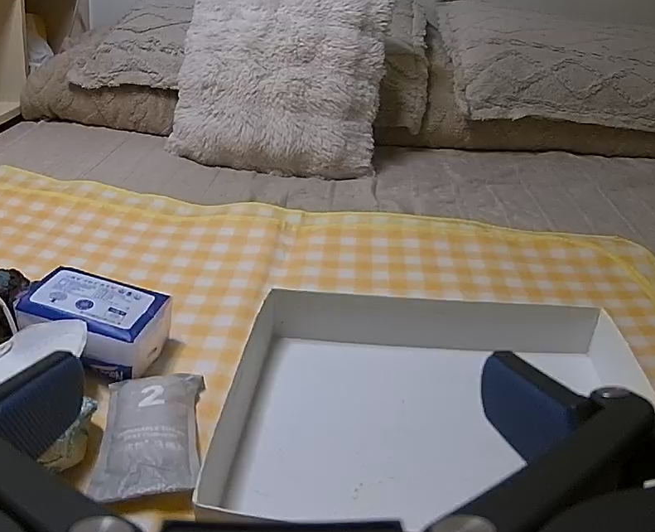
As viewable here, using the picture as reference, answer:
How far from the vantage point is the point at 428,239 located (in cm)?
77.6

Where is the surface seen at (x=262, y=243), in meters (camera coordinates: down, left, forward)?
(-0.028, 0.080, 0.752)

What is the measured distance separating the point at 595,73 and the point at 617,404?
3.903 ft

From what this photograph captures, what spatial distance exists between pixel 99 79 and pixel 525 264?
32.81 inches

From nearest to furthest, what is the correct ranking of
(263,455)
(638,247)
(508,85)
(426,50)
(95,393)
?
(263,455)
(95,393)
(638,247)
(508,85)
(426,50)

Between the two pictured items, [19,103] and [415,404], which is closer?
[415,404]

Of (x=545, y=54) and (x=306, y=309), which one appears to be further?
(x=545, y=54)

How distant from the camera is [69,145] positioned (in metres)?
1.015

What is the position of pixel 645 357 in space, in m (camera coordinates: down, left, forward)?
(0.097, -0.317, 0.554)

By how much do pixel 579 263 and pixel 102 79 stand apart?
35.05 inches

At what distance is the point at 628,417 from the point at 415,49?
1160 millimetres

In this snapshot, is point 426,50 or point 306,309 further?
point 426,50

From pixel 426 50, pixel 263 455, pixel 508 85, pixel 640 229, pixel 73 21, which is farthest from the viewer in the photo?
pixel 73 21

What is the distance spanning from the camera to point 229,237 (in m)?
0.762

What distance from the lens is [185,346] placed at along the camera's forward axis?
55.8cm

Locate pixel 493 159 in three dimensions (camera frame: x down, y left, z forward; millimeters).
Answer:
(-192, -308, 1101)

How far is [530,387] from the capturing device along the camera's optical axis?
110 mm

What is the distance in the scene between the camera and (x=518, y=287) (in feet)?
2.226

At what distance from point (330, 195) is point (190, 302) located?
34.3 cm

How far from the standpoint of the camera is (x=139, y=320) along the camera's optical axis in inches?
19.65

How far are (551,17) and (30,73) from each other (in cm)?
114.3

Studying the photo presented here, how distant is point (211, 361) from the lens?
0.539m

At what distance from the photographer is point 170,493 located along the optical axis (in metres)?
0.384
